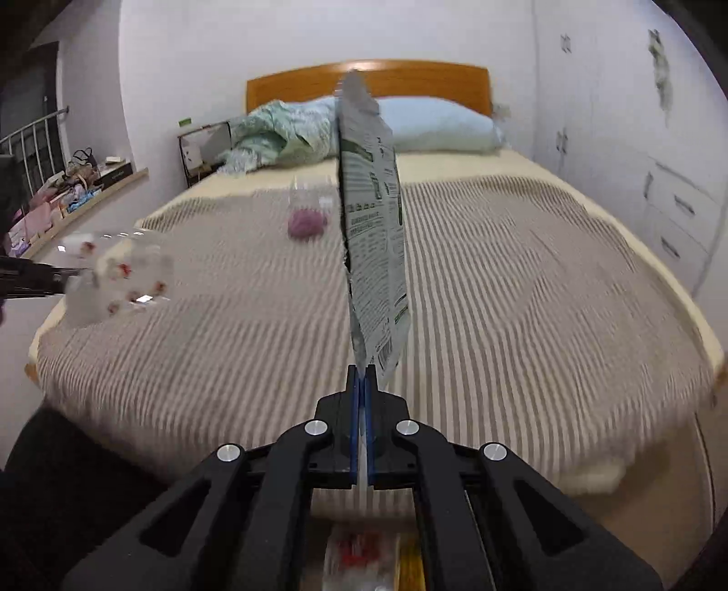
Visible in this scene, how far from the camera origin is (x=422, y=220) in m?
0.582

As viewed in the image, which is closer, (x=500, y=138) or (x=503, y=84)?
(x=500, y=138)

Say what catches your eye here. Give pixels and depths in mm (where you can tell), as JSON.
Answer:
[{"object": "cluttered ledge", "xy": [67, 190]}, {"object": "flat snack pouch", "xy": [372, 235]}, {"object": "nightstand", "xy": [199, 155], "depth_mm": 1577}, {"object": "green quilt", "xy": [282, 136], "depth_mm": 1004}, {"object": "bed", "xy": [499, 294], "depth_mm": 377}, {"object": "blue pillow", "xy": [436, 124], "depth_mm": 1118}]

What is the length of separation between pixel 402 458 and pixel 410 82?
2107 mm

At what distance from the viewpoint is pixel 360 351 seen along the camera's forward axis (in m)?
0.122

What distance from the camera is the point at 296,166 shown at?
1.136 meters

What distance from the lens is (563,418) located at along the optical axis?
21.9 cm

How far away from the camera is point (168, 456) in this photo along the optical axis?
236mm

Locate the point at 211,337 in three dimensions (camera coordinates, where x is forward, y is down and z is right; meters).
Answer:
(0.330, 0.047, -0.199)

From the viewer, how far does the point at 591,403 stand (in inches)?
8.70

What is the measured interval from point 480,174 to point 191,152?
1866mm

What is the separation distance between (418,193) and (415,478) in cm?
73.8

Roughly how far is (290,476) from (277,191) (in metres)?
0.885

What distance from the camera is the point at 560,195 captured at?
0.662 meters

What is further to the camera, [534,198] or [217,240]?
[534,198]

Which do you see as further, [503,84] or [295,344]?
[503,84]

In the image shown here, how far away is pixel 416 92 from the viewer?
150.8cm

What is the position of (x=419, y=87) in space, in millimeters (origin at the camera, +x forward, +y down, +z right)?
(1481, -1470, 394)
